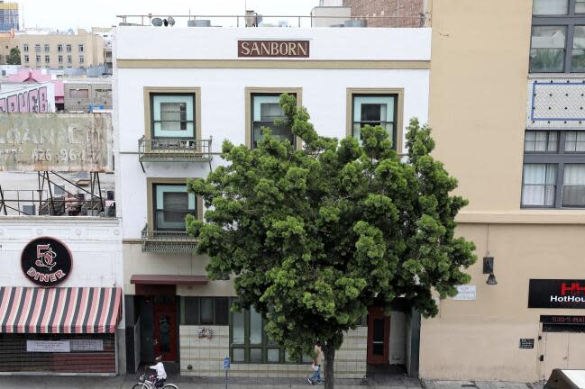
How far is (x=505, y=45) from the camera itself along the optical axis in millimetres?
22412

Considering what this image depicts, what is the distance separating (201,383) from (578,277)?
41.8 ft

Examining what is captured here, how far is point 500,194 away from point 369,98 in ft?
17.1

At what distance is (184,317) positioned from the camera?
2395 centimetres

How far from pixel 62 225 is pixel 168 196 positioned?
3.55m

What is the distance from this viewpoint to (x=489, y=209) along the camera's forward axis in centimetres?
2315

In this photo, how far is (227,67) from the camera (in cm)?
2218

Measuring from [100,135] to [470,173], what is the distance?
1191 cm

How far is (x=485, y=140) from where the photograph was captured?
74.8ft

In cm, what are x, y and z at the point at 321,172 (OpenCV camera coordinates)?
(75, -57, 1864)

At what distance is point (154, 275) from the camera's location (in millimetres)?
23209

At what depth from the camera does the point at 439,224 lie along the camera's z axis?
17.8m

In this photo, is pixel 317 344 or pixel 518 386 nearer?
pixel 317 344

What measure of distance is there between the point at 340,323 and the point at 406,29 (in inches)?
371

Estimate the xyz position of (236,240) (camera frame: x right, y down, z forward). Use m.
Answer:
(-1.49, 1.24, 19.04)

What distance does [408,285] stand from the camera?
19490 millimetres

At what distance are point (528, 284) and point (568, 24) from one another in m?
8.28

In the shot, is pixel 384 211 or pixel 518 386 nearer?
pixel 384 211

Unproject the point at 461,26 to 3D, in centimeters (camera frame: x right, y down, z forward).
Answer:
(520, -517, 2227)

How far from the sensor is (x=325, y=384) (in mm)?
20507

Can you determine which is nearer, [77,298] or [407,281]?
[407,281]
